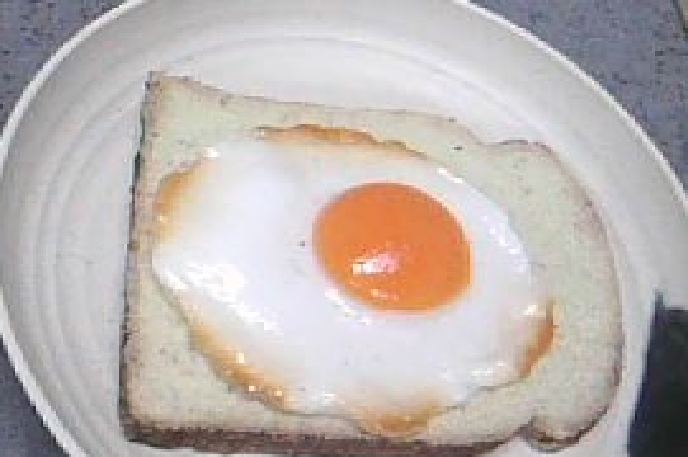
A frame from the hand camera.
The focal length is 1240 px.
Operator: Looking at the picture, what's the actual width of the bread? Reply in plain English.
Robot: The bread is approximately 5.2 inches in width.
